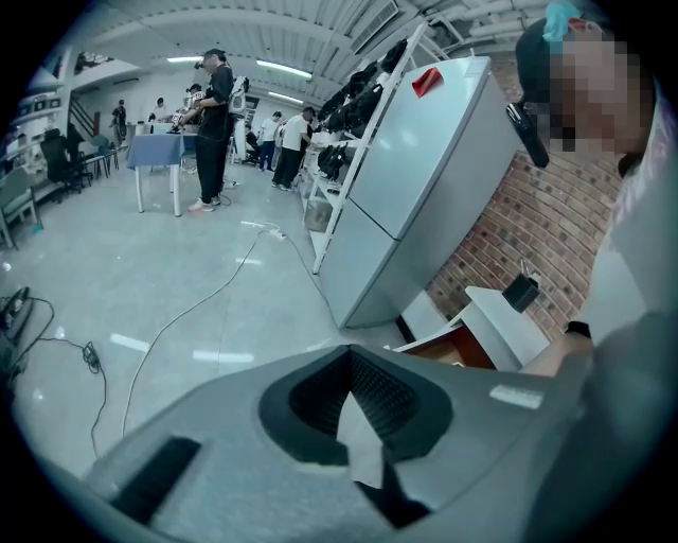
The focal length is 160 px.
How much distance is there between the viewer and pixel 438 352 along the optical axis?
45.6 cm

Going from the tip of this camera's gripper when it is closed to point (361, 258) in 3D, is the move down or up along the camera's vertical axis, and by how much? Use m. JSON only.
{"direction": "up", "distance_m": 0.097}

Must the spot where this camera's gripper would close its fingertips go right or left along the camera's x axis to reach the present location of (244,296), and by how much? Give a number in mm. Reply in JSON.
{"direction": "left", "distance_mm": 615}

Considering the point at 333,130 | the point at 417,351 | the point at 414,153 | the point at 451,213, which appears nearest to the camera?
the point at 417,351

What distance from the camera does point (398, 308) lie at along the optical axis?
42.71 inches

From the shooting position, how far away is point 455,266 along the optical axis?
90.3cm

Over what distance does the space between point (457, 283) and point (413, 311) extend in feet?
1.24

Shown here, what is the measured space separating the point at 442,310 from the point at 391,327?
40.0cm

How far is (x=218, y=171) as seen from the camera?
124.6cm

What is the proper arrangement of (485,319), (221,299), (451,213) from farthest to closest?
(221,299)
(451,213)
(485,319)

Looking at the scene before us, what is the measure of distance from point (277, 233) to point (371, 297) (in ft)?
3.92

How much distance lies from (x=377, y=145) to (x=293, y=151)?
8.426 feet

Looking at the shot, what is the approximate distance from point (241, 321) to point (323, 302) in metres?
0.55

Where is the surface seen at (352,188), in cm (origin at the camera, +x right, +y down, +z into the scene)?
(5.4, -48.6, 92.4)

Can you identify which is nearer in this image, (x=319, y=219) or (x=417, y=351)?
(x=417, y=351)

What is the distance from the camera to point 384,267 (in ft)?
2.33

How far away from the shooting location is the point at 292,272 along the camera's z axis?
1.22m

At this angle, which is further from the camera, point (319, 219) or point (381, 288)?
point (319, 219)

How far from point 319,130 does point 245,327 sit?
9.422 ft

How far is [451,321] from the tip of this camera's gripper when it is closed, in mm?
465

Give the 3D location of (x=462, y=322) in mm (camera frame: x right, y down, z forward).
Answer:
(377, 178, 423)

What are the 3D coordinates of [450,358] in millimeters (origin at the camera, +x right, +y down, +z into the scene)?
(360, 309, 432)

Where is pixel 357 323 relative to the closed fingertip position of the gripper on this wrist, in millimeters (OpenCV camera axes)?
(85, 322, 901)

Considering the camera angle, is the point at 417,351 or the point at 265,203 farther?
the point at 265,203

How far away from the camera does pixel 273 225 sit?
1.66 metres

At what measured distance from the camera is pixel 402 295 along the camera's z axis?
96.6 centimetres

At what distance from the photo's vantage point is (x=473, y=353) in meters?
0.39
